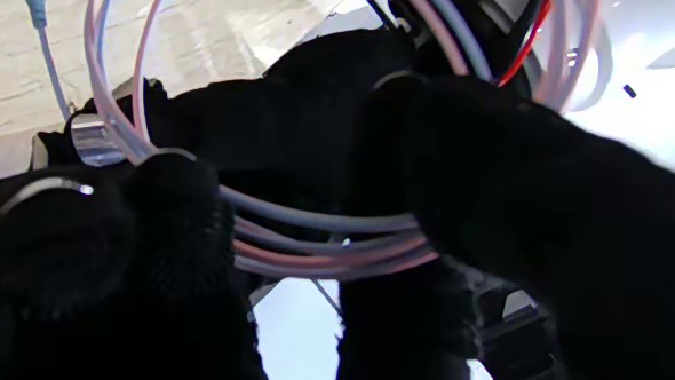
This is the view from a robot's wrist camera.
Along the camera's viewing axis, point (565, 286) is 7 centimetres out.
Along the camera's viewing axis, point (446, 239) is 9 centimetres out.
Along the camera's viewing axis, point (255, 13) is 76 centimetres out.
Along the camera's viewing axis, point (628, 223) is 7 centimetres out.
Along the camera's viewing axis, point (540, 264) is 7 centimetres out.
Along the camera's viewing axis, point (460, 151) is 8 centimetres out.
